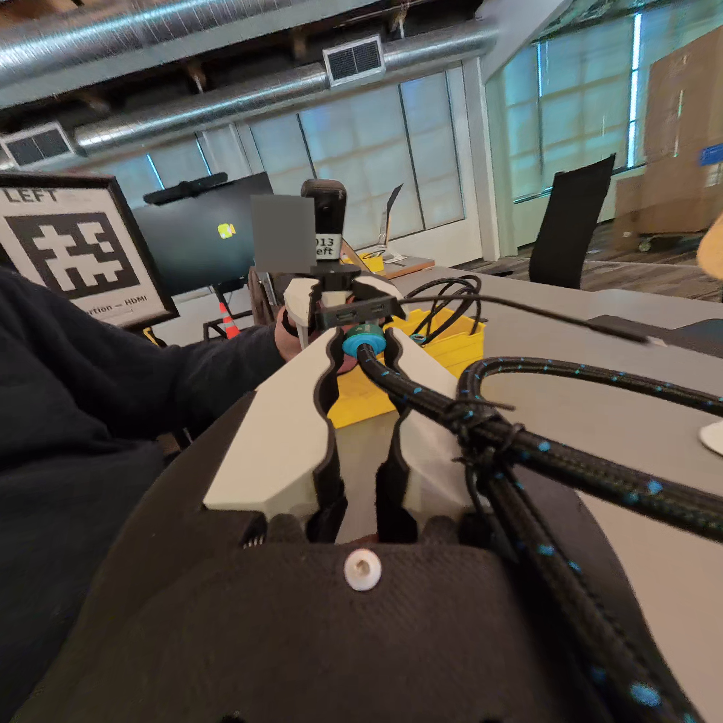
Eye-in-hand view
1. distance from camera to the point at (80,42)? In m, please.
around 2.247 m
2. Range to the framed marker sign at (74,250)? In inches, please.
around 23.1 in
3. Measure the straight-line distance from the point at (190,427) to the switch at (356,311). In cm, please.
around 40.2 cm
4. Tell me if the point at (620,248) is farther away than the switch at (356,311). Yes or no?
yes
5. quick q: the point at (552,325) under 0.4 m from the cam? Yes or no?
no
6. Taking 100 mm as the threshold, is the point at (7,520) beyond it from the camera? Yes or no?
yes
